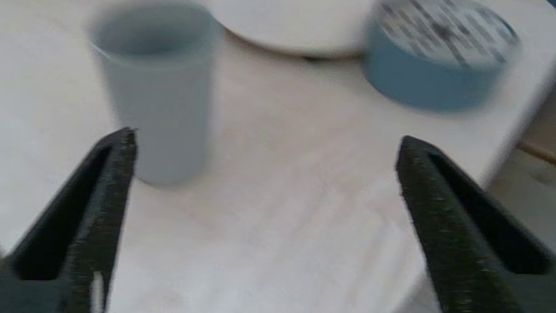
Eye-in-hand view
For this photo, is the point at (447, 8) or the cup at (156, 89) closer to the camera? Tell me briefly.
I'd say the cup at (156, 89).

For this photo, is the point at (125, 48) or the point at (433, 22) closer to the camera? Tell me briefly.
I'd say the point at (125, 48).

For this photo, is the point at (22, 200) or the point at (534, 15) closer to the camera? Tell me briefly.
I'd say the point at (22, 200).

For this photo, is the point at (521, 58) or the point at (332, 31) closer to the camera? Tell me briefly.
I'd say the point at (332, 31).

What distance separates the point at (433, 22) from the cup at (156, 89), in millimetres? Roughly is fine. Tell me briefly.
roughly 285 mm

